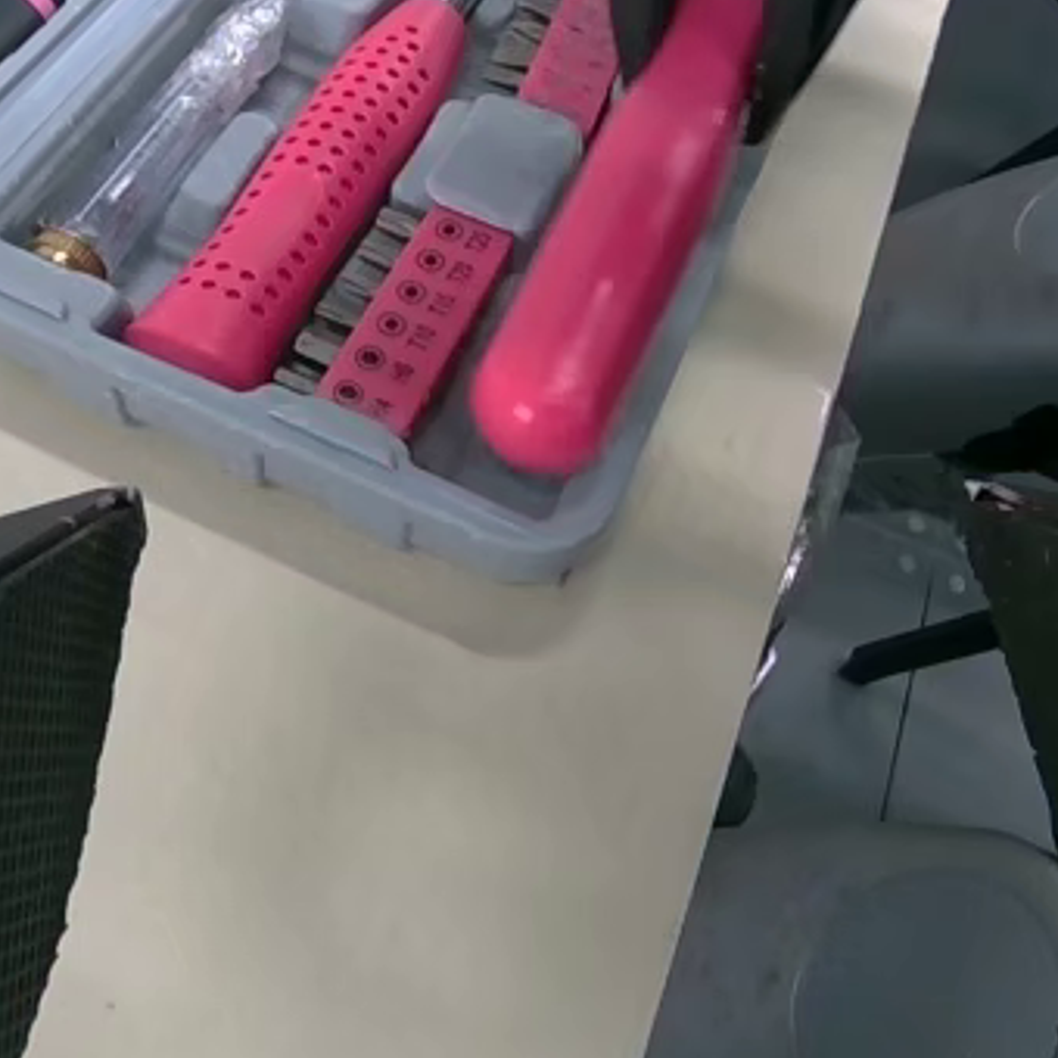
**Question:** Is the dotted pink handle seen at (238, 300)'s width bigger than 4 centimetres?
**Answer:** No.

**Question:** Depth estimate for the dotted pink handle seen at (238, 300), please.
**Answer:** About 0.198 metres.

